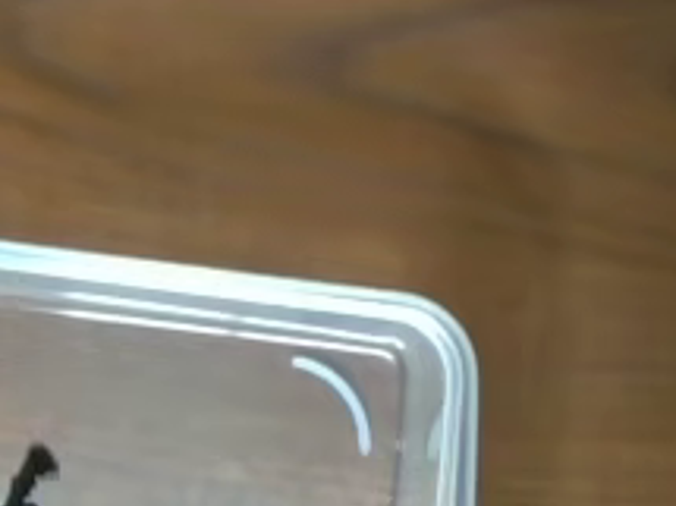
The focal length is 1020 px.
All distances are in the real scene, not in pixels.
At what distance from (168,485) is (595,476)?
0.14 meters

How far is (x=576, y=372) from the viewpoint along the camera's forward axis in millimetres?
334

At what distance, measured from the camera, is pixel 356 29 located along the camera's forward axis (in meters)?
0.35

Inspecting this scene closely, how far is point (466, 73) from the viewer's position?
0.35 meters

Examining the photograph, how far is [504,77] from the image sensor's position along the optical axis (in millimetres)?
345

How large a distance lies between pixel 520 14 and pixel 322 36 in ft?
0.23

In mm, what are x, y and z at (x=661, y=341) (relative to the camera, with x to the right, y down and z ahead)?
(108, 29, 334)

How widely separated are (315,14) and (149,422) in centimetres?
14.7

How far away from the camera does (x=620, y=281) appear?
337 millimetres

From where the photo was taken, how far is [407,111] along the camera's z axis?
13.58 inches

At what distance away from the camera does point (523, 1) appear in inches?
13.70

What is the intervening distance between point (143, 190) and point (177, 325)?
47 mm

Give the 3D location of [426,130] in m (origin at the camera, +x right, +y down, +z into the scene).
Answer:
(0.030, -0.042, 0.344)

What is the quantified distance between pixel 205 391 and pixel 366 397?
52 mm

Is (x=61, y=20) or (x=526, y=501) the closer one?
(x=526, y=501)

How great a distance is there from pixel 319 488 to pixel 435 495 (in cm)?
3.8

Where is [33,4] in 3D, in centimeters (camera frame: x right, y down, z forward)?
(-10.3, -8.5, 35.3)

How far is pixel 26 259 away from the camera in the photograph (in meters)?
0.34

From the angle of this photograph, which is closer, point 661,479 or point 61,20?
point 661,479

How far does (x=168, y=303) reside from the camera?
340 millimetres
